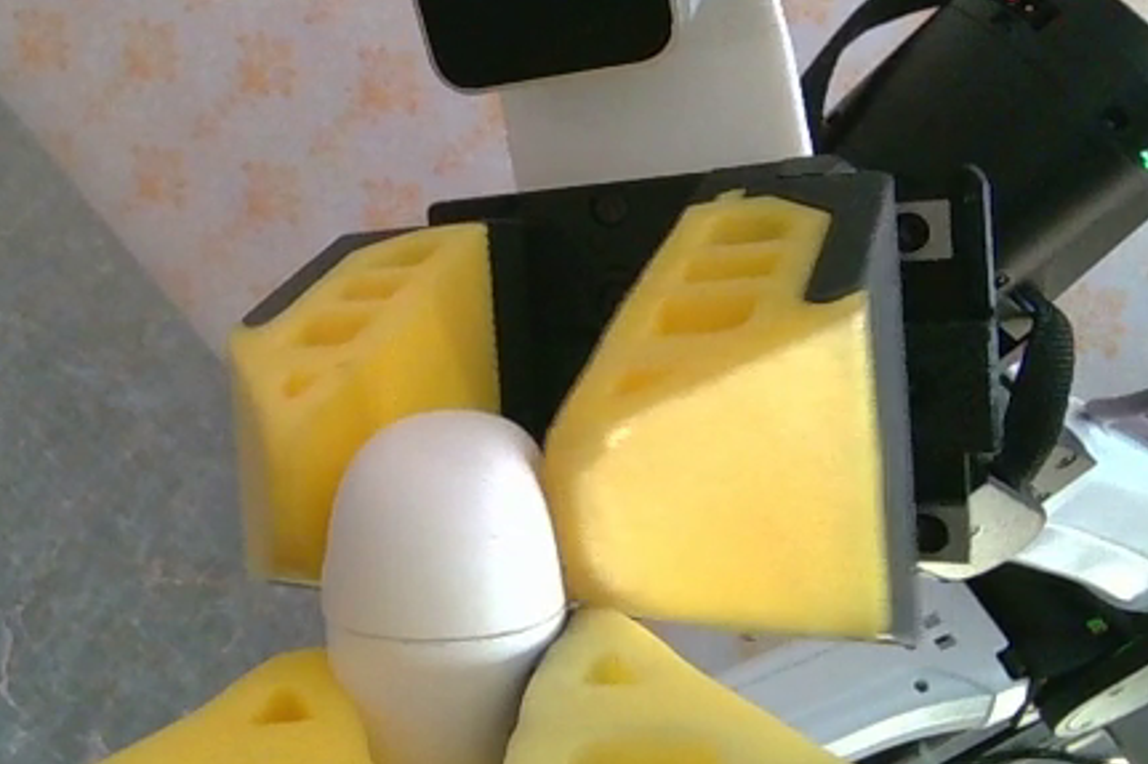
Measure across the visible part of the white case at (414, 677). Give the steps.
Actual span ≈ 1.5 cm
Opposite edges: (342, 686), (535, 664)
Span in the image = sqrt((535 - 342)^2 + (686 - 664)^2) = 194 px
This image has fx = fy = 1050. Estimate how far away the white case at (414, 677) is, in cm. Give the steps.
Distance from the camera = focal length * actual span / span in the image = 1050 * 1.5 / 194 = 8.1 cm
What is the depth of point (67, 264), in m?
0.700
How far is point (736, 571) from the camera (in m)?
0.096
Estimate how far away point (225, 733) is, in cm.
7.7
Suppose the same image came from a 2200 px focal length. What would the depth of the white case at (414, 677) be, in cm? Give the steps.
Distance from the camera = focal length * actual span / span in the image = 2200 * 1.5 / 194 = 17.0 cm
